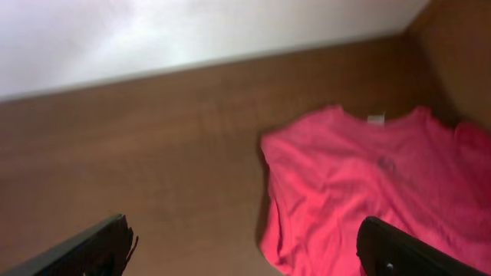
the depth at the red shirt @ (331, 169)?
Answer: roughly 42.3 cm
